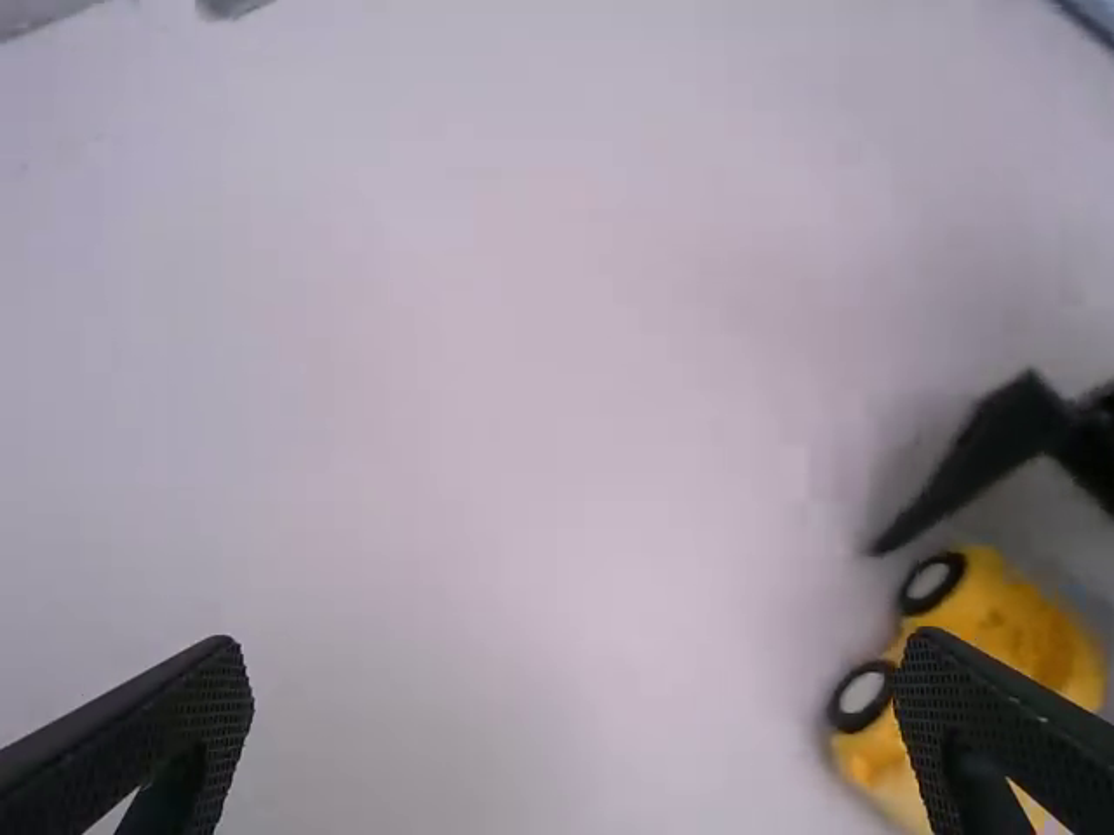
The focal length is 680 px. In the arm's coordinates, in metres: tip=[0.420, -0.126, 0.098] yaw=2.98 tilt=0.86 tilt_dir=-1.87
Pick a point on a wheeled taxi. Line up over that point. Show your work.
Wheeled taxi: at (1001, 616)
Going straight down, the gripper lands at: (514, 690)
Gap right in the image ~ 0.157 m
Gap up in the image ~ 0.020 m
Image right, in the arm's axes = (cos(yaw), sin(yaw)) = (cos(2.98), sin(2.98)) = (-0.987, 0.161)
Image up, in the arm's axes = (-sin(yaw), cos(yaw)) = (-0.161, -0.987)
Move = gap right * image right + gap up * image up = 0.157 * (-0.987, 0.161) + 0.020 * (-0.161, -0.987) = (-0.158, 0.006) m
New position = tip + move = (0.420, -0.126) + (-0.158, 0.006) = (0.262, -0.120) m
Distance to move = sqrt((-0.158)**2 + 0.006**2) = 0.158 m
Lined up already (within 0.02 m)? 0.158 >= 0.02, so no
